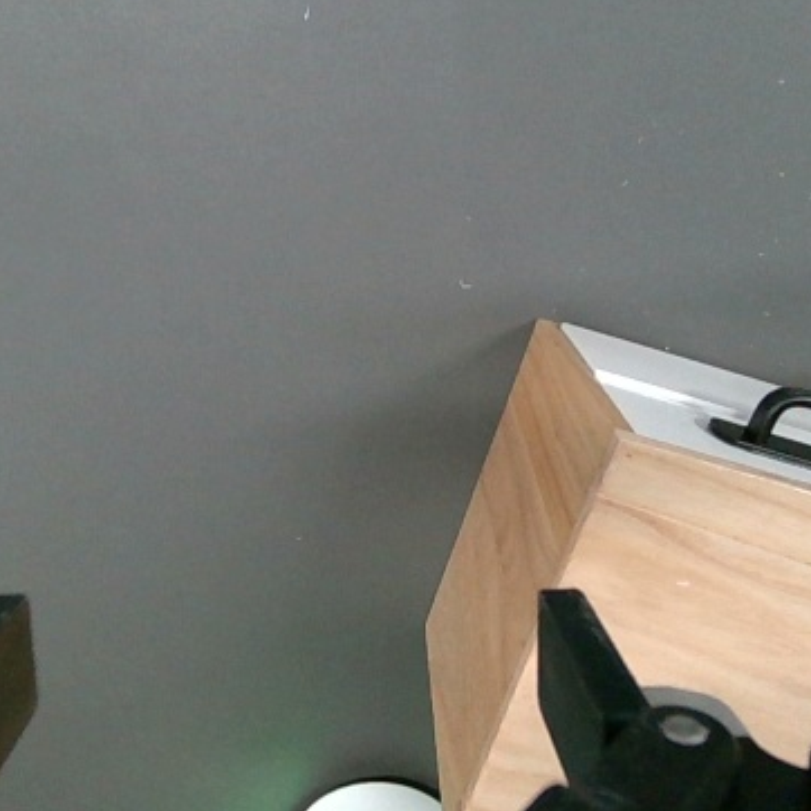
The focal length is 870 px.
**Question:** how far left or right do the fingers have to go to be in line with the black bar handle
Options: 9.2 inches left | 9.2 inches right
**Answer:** 9.2 inches right

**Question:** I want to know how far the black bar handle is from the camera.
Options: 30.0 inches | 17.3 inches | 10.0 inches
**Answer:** 17.3 inches

